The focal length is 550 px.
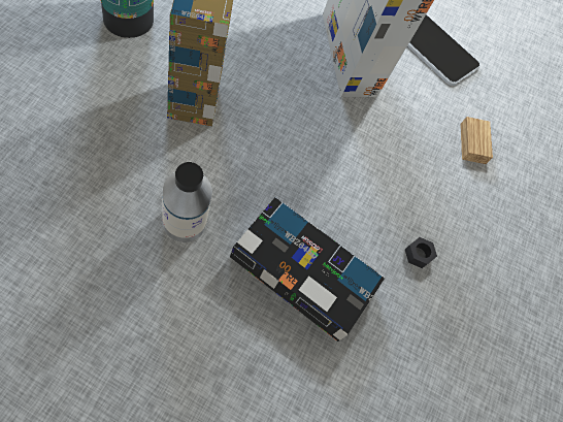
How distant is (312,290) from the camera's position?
640mm

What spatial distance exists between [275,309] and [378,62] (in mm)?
361

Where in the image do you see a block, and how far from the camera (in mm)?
(476, 140), 805 mm

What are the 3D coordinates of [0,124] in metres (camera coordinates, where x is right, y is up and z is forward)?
(-0.370, 0.114, 0.687)

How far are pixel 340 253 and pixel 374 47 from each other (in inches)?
10.84

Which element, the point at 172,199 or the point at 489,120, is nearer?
the point at 172,199

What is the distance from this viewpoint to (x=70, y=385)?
1.896ft

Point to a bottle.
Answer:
[186, 202]

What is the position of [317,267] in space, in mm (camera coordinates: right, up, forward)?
(41, -67, 653)

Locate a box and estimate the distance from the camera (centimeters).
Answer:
[197, 46], 60.9 centimeters

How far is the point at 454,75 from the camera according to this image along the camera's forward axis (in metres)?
0.867

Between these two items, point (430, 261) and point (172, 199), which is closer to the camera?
point (172, 199)

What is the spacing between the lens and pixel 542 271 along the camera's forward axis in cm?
75.7

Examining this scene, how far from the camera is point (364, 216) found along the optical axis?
0.739 metres

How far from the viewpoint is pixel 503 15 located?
96.0 centimetres

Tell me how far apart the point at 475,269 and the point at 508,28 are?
0.457m

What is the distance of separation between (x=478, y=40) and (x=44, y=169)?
2.334 feet

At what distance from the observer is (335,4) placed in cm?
82.0

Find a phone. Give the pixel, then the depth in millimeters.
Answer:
[442, 53], 883 millimeters

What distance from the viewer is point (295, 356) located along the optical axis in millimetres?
642
